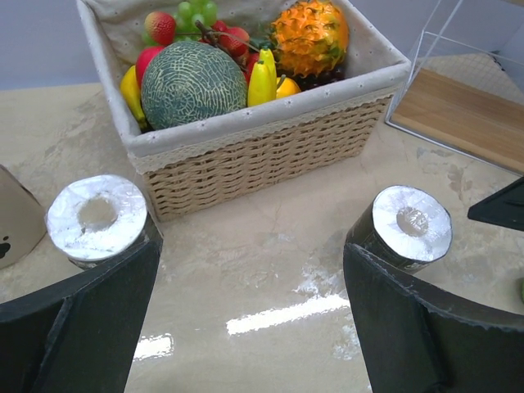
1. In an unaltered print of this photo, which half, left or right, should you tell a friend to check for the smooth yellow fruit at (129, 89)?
left
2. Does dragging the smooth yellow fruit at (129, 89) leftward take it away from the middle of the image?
yes
